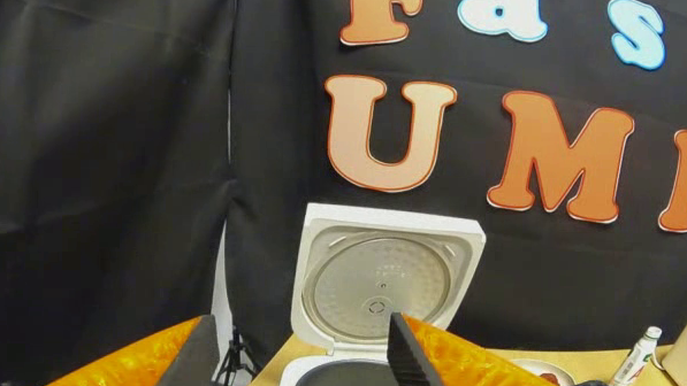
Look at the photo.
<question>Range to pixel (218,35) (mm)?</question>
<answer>Around 798 millimetres.</answer>
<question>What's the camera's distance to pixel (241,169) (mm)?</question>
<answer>Estimated at 961 millimetres.</answer>
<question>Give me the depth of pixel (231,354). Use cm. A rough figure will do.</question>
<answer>About 116 centimetres from the camera.</answer>
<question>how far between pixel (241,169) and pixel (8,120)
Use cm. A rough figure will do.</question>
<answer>It comes to 65 centimetres.</answer>
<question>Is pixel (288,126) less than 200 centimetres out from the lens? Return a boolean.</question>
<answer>true</answer>
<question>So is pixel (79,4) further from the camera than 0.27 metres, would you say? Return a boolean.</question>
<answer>true</answer>
